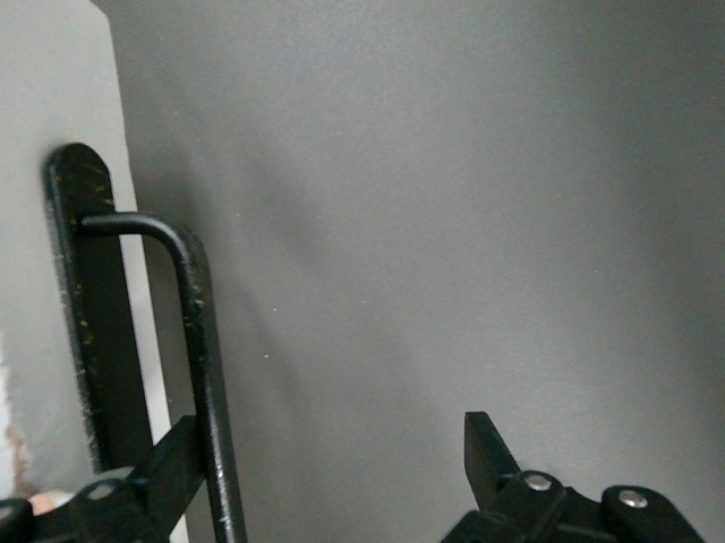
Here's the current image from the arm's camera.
Give the depth of the point at column 53, row 188 relative to the camera. Roughly is fine.
5 in
Give me the range from the camera to the panel at column 57, row 92. Roughly is fine.
5 in
